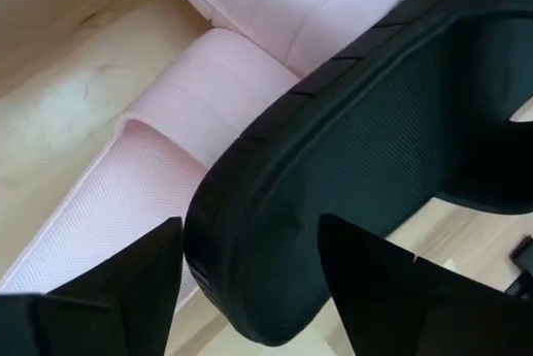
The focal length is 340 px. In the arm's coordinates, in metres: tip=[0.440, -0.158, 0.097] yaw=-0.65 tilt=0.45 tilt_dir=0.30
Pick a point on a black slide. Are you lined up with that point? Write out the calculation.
Black slide: at (390, 133)
Spot straight below the gripper: (254, 232)
Gap right in the image ≈ 0.061 m
Gap up in the image ≈ 0.035 m
Image right, in the arm's axes = (cos(yaw), sin(yaw)) = (cos(-0.65), sin(-0.65)) = (0.796, -0.605)
Image up, in the arm's axes = (-sin(yaw), cos(yaw)) = (0.605, 0.796)
Move = gap right · image right + gap up · image up = 0.061 · (0.796, -0.605) + 0.035 · (0.605, 0.796) = (0.070, -0.009) m
Goal = tip + move = (0.440, -0.158) + (0.070, -0.009) = (0.510, -0.167) m
Distance to move = √(0.070² + (-0.009)²) = 0.071 m
Lined up (within 0.02 m)? 0.071 ≥ 0.02, so no
